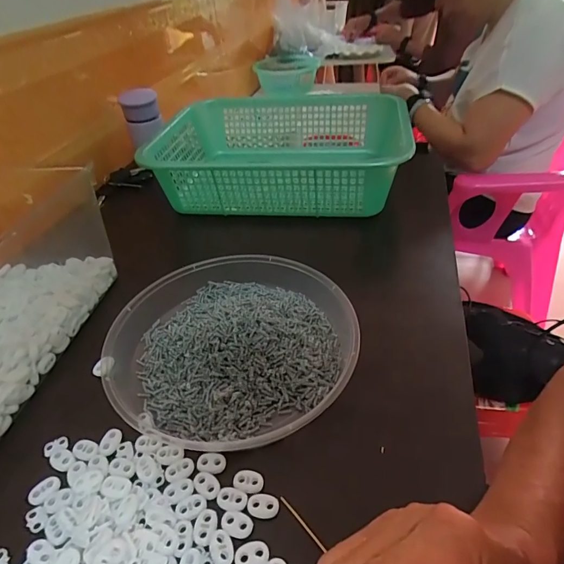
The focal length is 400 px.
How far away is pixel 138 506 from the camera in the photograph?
290 mm

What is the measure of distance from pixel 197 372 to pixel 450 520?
0.238 m

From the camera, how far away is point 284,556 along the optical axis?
0.265 metres

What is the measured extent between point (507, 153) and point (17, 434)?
1.073 meters

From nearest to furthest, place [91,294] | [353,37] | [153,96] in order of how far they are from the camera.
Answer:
[91,294] < [153,96] < [353,37]

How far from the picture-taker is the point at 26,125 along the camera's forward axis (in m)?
0.614

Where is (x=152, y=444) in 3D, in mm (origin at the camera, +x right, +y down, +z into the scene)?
(-107, 133, 330)

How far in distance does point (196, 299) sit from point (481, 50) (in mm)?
953

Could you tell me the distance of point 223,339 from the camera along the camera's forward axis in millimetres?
371

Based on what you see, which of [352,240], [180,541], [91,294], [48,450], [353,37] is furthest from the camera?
[353,37]

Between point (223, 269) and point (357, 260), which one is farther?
point (357, 260)

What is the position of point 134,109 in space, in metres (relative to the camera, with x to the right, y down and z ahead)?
(-0.271, -0.317, 0.735)

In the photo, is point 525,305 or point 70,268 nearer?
point 70,268

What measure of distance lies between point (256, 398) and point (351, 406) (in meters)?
0.084

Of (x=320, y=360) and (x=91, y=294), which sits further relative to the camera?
(x=91, y=294)

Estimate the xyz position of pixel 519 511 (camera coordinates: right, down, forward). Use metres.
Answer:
(0.139, 0.135, 0.237)

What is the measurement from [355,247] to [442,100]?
873 millimetres

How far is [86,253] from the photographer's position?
52.3 centimetres

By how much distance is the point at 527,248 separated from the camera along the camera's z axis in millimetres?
1127

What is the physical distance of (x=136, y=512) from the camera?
0.940 ft

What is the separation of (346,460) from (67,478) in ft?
0.728

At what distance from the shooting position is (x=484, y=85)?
0.870 meters

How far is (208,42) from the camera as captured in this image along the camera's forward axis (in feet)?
6.069
